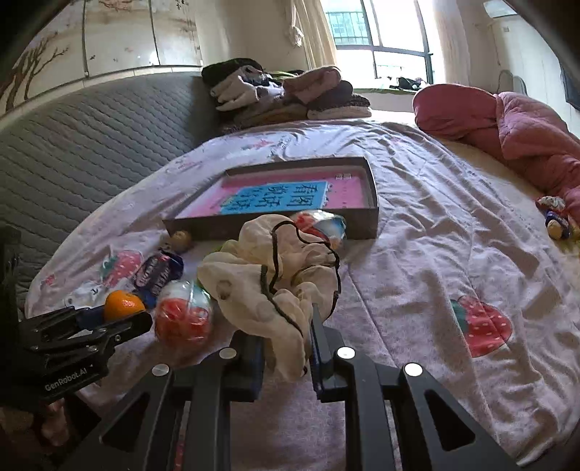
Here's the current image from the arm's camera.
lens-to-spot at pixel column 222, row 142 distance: 0.88 meters.
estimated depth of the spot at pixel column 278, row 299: 0.10 meters.
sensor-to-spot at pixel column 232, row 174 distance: 0.47 meters.
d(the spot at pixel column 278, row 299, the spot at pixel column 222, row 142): 0.98 meters.
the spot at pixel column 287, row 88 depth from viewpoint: 1.12 meters.
